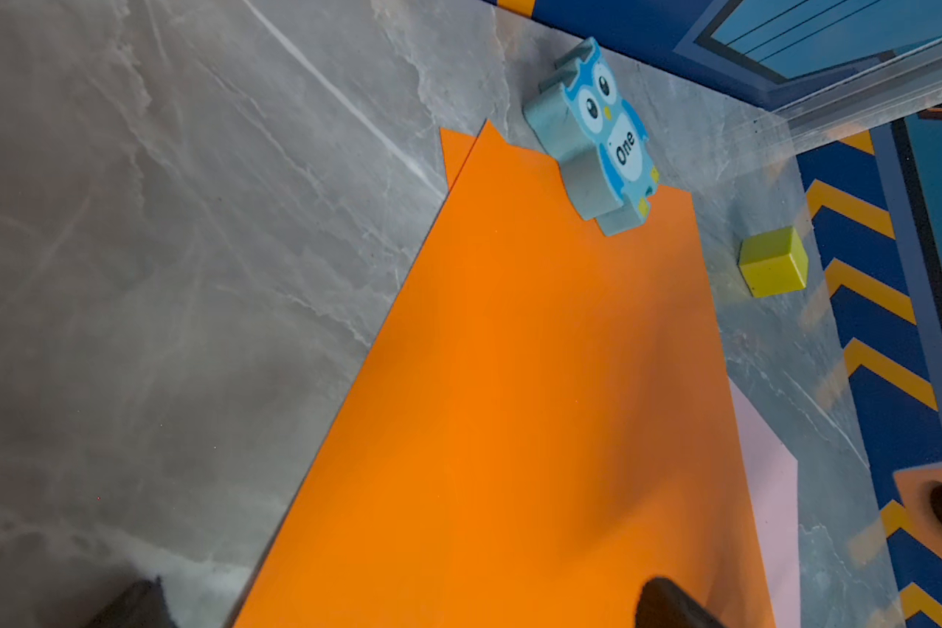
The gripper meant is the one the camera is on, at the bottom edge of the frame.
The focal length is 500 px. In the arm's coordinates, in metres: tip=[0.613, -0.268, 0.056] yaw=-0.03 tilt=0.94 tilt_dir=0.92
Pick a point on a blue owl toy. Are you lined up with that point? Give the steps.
Blue owl toy: pixel (580, 116)
Spot straight below the gripper: (321, 576)
Gap right in the picture ≈ 0.097 m
Gap up in the picture ≈ 0.149 m
Picture right, in the arm's axes = (cos(yaw), sin(yaw)) = (cos(-0.03), sin(-0.03)) = (1.000, -0.030)
Picture up, in the arm's axes = (-sin(yaw), cos(yaw)) = (0.030, 1.000)
Move = gap right * picture right + gap up * picture up = 0.097 * (1.000, -0.030) + 0.149 * (0.030, 1.000) = (0.101, 0.146) m
Goal = tip + move = (0.613, -0.268) + (0.101, 0.146) = (0.714, -0.122) m
Length of the move = sqrt(0.101^2 + 0.146^2) = 0.178 m
Lined up (within 0.02 m)? 0.178 >= 0.02, so no
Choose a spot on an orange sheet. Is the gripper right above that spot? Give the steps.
Orange sheet: pixel (526, 473)
Spot straight below the gripper: (321, 576)
Gap right in the picture ≈ 0.078 m
Gap up in the picture ≈ 0.020 m
Picture right, in the arm's axes = (cos(yaw), sin(yaw)) = (cos(-0.03), sin(-0.03)) = (1.000, -0.030)
Picture up, in the arm's axes = (-sin(yaw), cos(yaw)) = (0.030, 1.000)
Move = gap right * picture right + gap up * picture up = 0.078 * (1.000, -0.030) + 0.020 * (0.030, 1.000) = (0.079, 0.018) m
Goal = tip + move = (0.613, -0.268) + (0.079, 0.018) = (0.692, -0.250) m
Length of the move = sqrt(0.079^2 + 0.018^2) = 0.081 m
Lined up (within 0.02 m)? 0.081 >= 0.02, so no
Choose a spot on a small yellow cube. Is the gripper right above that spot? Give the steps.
Small yellow cube: pixel (771, 252)
Spot straight below the gripper: (321, 576)
Gap right in the picture ≈ 0.313 m
Gap up in the picture ≈ 0.148 m
Picture right, in the arm's axes = (cos(yaw), sin(yaw)) = (cos(-0.03), sin(-0.03)) = (1.000, -0.030)
Picture up, in the arm's axes = (-sin(yaw), cos(yaw)) = (0.030, 1.000)
Move = gap right * picture right + gap up * picture up = 0.313 * (1.000, -0.030) + 0.148 * (0.030, 1.000) = (0.317, 0.139) m
Goal = tip + move = (0.613, -0.268) + (0.317, 0.139) = (0.930, -0.129) m
Length of the move = sqrt(0.317^2 + 0.139^2) = 0.346 m
Lined up (within 0.02 m)? 0.346 >= 0.02, so no
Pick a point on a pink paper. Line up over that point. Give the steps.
Pink paper: pixel (771, 467)
Spot straight below the gripper: (321, 576)
Gap right in the picture ≈ 0.327 m
Gap up in the picture ≈ 0.020 m
Picture right, in the arm's axes = (cos(yaw), sin(yaw)) = (cos(-0.03), sin(-0.03)) = (1.000, -0.030)
Picture up, in the arm's axes = (-sin(yaw), cos(yaw)) = (0.030, 1.000)
Move = gap right * picture right + gap up * picture up = 0.327 * (1.000, -0.030) + 0.020 * (0.030, 1.000) = (0.328, 0.010) m
Goal = tip + move = (0.613, -0.268) + (0.328, 0.010) = (0.941, -0.258) m
Length of the move = sqrt(0.328^2 + 0.010^2) = 0.328 m
Already lined up (within 0.02 m)? 0.328 >= 0.02, so no
